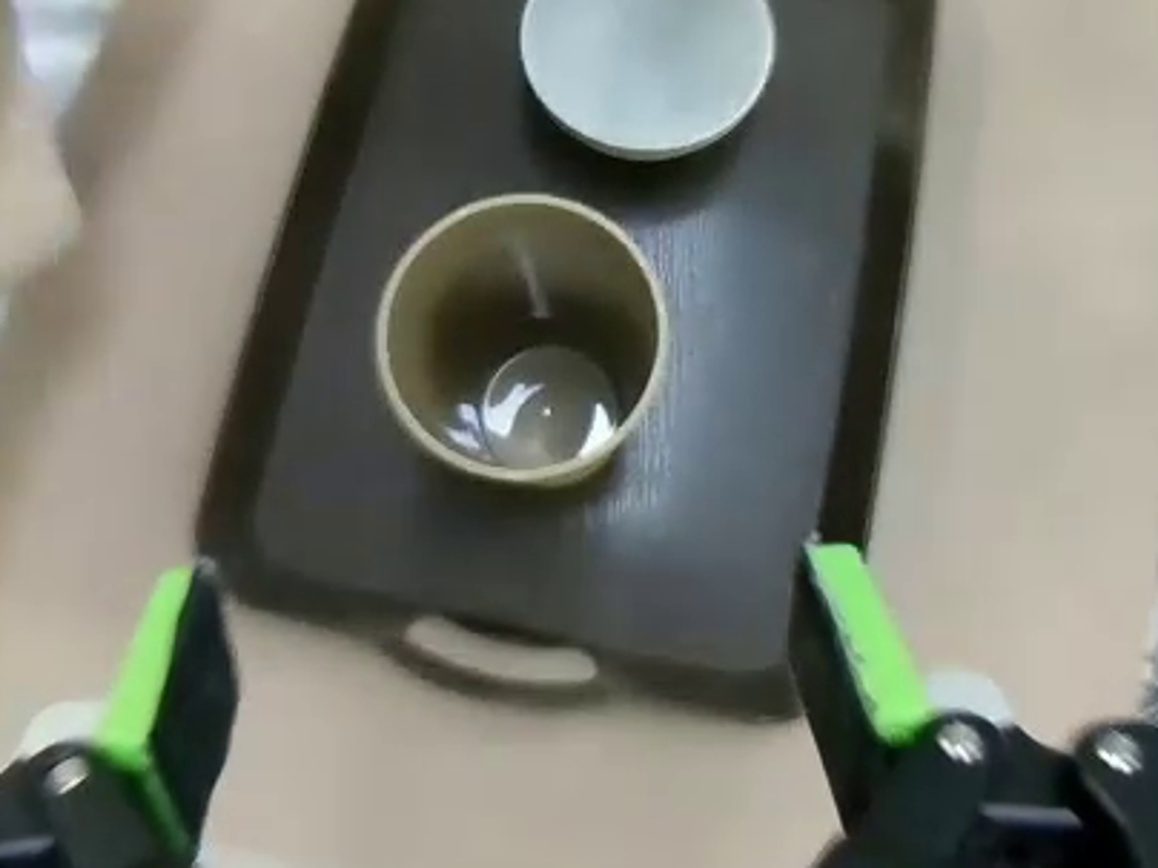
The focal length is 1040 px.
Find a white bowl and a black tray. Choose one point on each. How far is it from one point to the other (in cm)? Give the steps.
White bowl: at (646, 24), depth ≈ 49.8 cm
Black tray: at (652, 568), depth ≈ 44.6 cm
Gap in the image plane ≈ 25.3 cm
Depth gap = 49.8 - 44.6 = 5.2 cm
Straight-line distance = √(gap in the image plane² + depth gap²) = √(25.3² + 5.2²) = 25.8 cm
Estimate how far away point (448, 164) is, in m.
0.50
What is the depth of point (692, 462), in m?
0.46
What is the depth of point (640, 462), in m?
0.46
